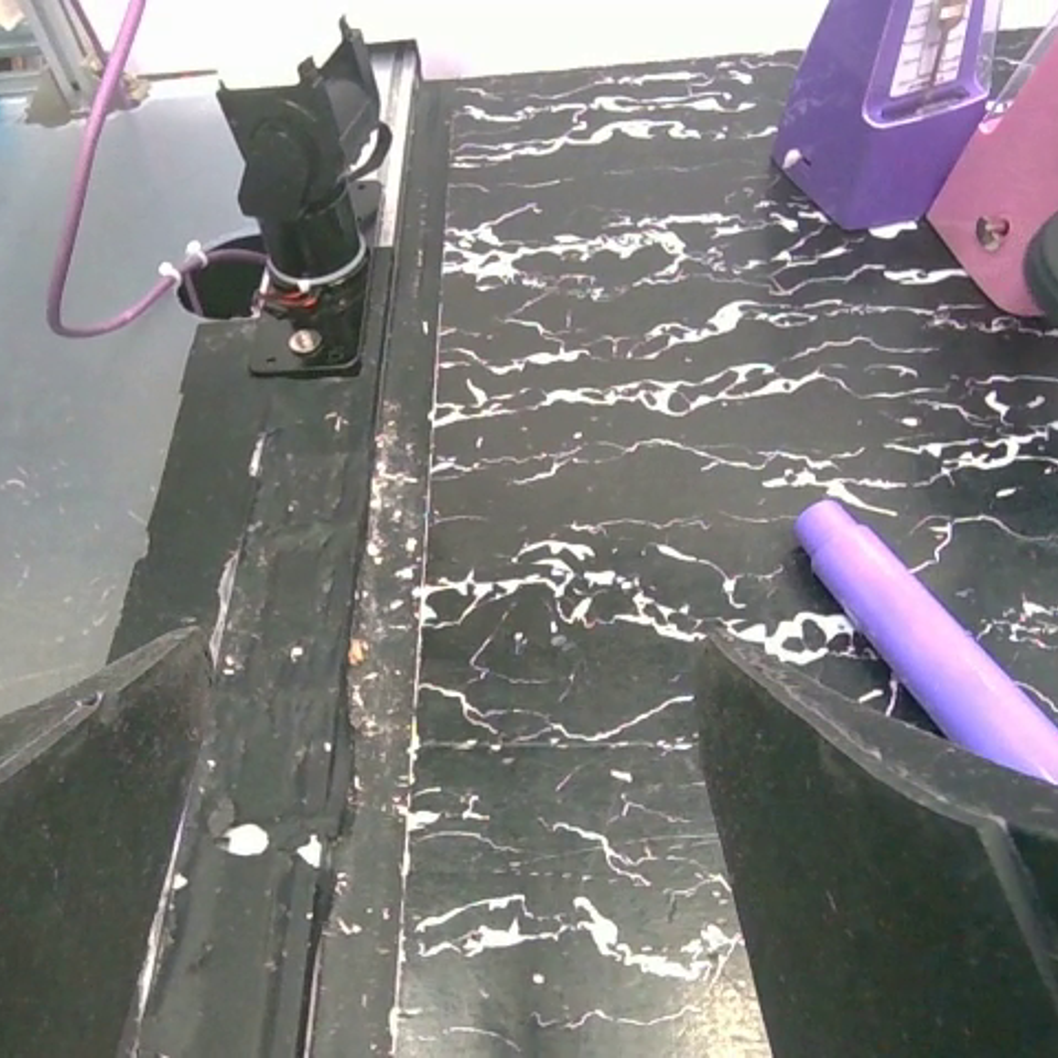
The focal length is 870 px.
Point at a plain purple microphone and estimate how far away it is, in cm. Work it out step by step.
Pixel: (975, 704)
Edges: (920, 700), (977, 646)
Apparent size = √((977 - 920)² + (700 - 646)²) = 79 px
Real size ≈ 3.2 cm
Depth = focal length × real size / apparent size = 870 × 3.2 / 79 = 35.2 cm
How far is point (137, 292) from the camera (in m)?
0.60
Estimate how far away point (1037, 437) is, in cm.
44.2
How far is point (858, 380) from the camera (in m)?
0.48
